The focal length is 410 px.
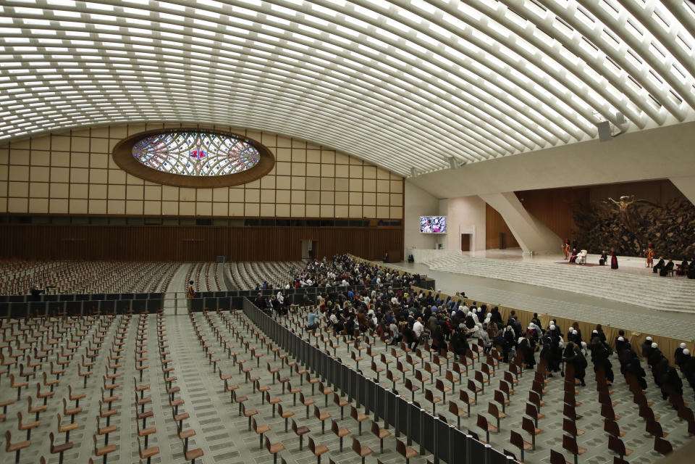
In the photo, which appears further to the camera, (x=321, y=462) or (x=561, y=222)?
(x=561, y=222)

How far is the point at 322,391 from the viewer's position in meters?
7.09

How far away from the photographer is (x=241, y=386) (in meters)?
8.42

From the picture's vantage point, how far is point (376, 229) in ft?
120

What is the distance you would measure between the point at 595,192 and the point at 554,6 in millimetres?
25737

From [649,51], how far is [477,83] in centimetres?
623

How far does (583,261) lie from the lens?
23891mm

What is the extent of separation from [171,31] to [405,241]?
25.7 m

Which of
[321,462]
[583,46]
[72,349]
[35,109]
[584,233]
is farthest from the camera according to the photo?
[584,233]

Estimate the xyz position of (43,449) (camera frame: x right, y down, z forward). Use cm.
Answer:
(-434, 311, 584)

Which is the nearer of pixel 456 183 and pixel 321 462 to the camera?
pixel 321 462

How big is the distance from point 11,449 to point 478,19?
47.9ft

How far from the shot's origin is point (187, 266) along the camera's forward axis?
102ft

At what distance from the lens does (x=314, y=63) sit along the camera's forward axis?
18.7 meters

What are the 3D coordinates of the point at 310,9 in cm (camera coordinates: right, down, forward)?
(-127, -772, 1419)

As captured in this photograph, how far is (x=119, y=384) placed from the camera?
8.30 meters

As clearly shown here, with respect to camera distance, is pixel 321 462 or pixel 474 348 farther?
pixel 474 348

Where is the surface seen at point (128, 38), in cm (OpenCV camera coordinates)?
(-939, -827, 1753)

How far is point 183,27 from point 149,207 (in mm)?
18642

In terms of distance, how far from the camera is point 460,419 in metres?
6.84

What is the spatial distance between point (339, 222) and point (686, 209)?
23911 millimetres

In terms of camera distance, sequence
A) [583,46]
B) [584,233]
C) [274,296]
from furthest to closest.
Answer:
[584,233], [274,296], [583,46]

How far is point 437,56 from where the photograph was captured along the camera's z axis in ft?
54.7
